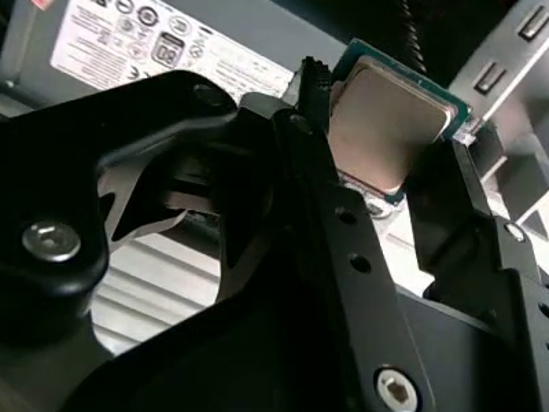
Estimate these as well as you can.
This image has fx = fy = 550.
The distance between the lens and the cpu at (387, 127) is 6 in.
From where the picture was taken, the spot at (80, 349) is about 3 in away.
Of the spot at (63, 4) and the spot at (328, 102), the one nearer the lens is the spot at (328, 102).
